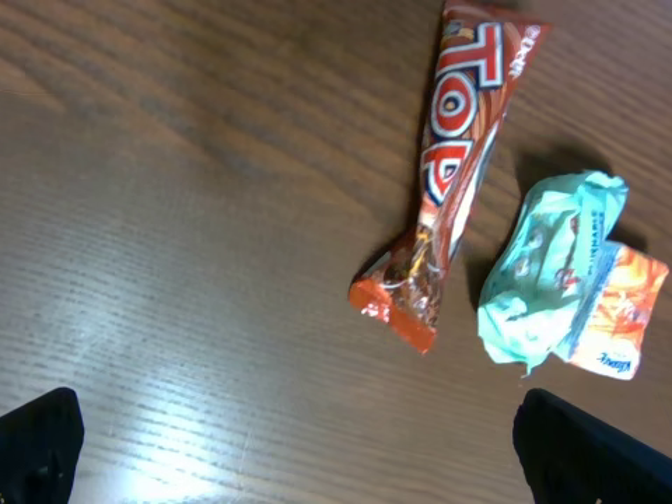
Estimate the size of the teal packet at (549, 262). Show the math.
Real size ≈ 11.4 cm
Edges: (502, 362), (592, 171)
Apparent size = √((592 - 502)² + (362 - 171)²) = 211 px
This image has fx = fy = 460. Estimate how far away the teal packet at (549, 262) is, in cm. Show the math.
Distance = focal length · real size / apparent size = 460 · 11.4 / 211 = 24.9 cm
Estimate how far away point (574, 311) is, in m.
0.240
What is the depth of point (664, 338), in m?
0.307
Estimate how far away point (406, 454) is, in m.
0.289
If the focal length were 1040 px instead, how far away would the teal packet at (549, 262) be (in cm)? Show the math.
Distance = focal length · real size / apparent size = 1040 · 11.4 / 211 = 56.2 cm
